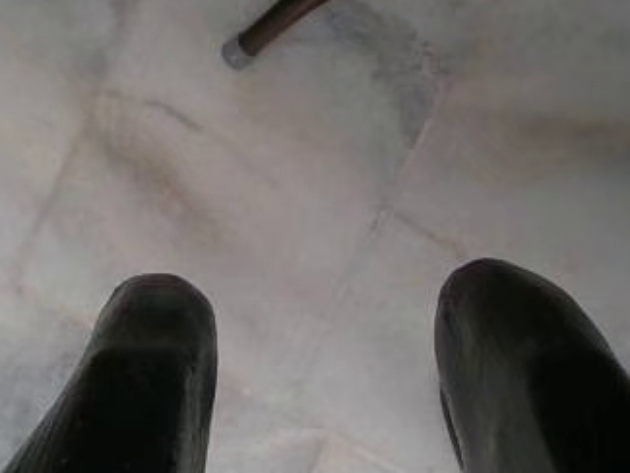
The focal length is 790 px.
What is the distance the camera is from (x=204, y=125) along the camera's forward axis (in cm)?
69.4

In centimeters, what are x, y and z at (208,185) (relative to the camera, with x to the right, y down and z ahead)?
(-9.4, -4.4, 68.7)

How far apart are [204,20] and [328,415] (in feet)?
1.19

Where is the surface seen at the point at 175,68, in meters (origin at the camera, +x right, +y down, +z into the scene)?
(-0.125, -0.149, 0.703)

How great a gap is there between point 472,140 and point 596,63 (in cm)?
11.7

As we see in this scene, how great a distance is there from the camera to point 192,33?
0.70 m

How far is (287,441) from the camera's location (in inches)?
25.73

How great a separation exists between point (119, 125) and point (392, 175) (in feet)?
0.81

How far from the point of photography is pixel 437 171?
2.185ft

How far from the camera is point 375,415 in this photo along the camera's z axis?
648 mm

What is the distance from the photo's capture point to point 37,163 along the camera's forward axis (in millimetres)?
708

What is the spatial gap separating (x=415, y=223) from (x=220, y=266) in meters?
0.17

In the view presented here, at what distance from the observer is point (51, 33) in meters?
0.72

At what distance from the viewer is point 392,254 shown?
0.66 meters

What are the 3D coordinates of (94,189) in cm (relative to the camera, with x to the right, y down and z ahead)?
(-19.8, -4.2, 69.9)

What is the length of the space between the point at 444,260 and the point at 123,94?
31.9cm

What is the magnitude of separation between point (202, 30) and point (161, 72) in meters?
0.05

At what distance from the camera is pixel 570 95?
0.66 metres
